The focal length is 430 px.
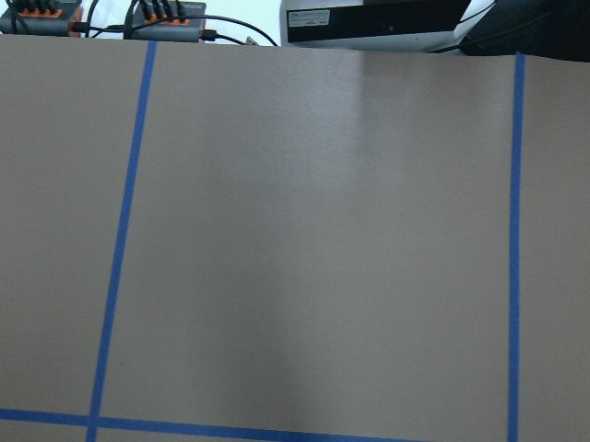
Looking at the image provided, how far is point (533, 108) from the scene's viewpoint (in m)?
0.45

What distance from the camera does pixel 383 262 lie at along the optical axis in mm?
429

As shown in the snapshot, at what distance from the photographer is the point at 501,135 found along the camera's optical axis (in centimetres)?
44.7

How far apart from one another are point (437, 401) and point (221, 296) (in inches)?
9.16

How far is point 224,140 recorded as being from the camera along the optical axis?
45.3cm

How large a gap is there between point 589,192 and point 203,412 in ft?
1.46

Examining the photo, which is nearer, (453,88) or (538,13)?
(453,88)

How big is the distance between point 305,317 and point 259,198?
0.13 meters

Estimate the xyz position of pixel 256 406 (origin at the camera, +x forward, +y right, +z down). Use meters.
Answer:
(0.411, -0.037, 0.181)

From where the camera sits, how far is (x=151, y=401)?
16.26 inches

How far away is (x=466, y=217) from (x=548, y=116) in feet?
0.47

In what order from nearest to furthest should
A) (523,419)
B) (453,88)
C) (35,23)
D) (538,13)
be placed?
(523,419)
(453,88)
(538,13)
(35,23)

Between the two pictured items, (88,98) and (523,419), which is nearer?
(523,419)

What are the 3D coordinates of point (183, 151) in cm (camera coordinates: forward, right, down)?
(45.2, -11.8, -7.2)

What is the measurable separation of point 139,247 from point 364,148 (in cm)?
25.5

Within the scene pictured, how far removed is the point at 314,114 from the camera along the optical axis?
45.5 cm

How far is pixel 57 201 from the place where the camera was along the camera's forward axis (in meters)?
0.45

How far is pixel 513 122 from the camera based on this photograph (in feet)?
1.47

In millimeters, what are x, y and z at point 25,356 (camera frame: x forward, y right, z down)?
(422, -269, 137)

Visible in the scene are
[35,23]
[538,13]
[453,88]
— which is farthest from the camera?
[35,23]

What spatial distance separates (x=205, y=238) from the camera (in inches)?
17.20

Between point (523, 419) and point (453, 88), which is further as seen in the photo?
point (453, 88)

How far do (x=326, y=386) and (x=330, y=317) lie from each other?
0.07 metres
